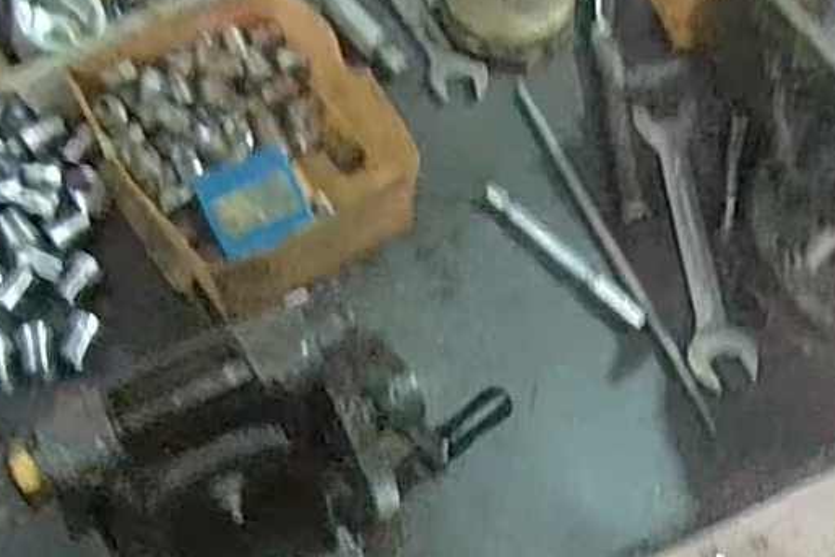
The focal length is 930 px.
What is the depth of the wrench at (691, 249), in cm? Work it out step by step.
Opposite edges: (635, 105), (722, 391)
Real span across the line of sight: about 15.9 cm
Apparent span = sqrt((722 - 635)^2 + (391 - 105)^2) = 299 px
Depth = focal length * real span / apparent span = 930 * 15.9 / 299 = 49.5 cm
